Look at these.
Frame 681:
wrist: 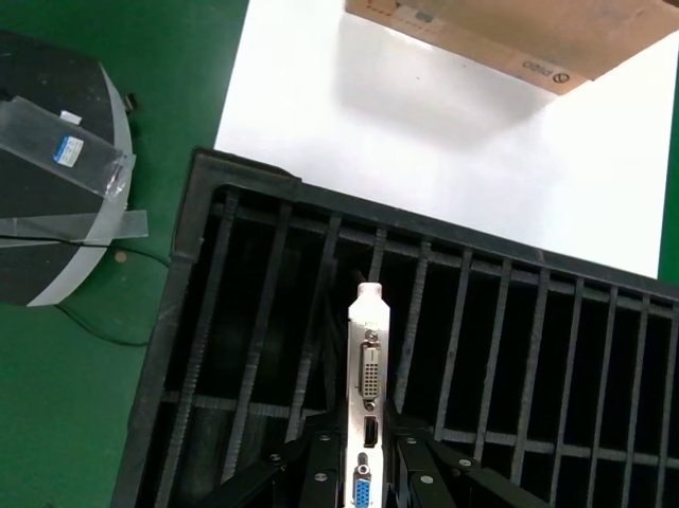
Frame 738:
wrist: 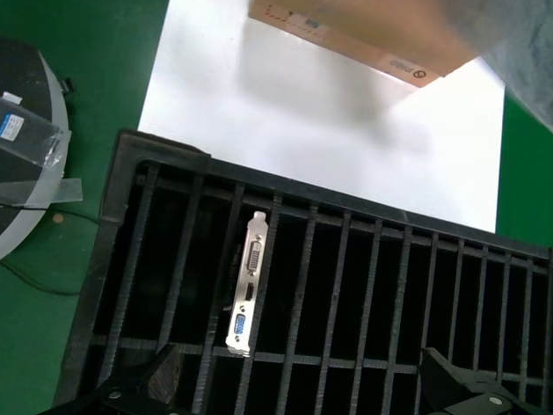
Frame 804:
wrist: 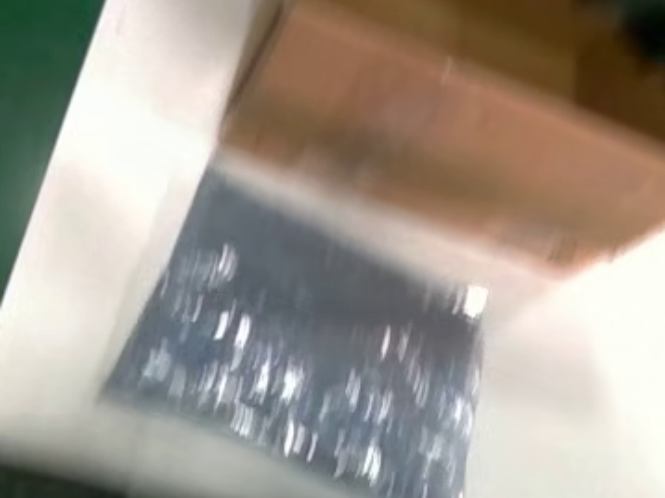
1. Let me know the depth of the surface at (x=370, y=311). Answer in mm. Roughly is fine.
515 millimetres
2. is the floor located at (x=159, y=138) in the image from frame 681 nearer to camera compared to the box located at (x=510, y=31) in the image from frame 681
no
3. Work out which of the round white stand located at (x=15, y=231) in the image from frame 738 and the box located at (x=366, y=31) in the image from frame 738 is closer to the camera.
the box
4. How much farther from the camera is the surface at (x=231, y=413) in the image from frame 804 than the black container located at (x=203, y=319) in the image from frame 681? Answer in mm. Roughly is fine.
151 millimetres
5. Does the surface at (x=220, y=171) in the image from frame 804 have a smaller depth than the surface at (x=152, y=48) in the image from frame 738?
yes
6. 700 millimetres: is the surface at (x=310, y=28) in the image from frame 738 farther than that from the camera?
no
